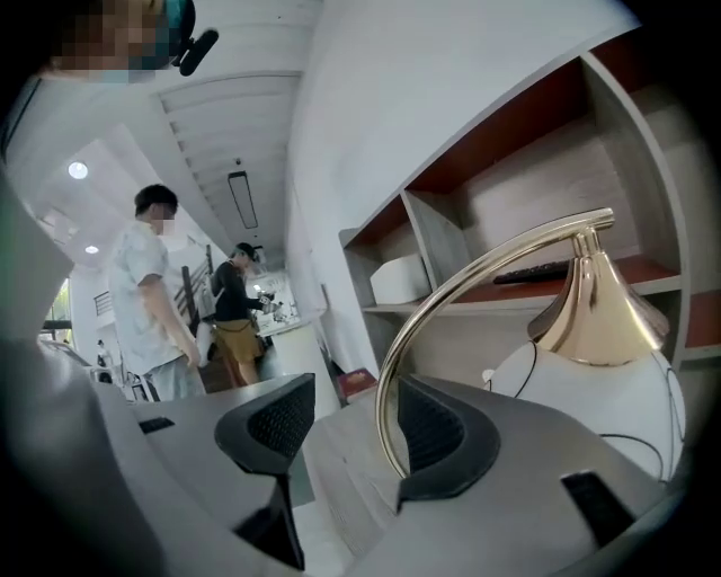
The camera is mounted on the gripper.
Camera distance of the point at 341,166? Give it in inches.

26.5 in

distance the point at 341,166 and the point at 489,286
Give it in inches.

29.8 in

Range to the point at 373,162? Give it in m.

0.497 m

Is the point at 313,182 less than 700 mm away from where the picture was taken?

No

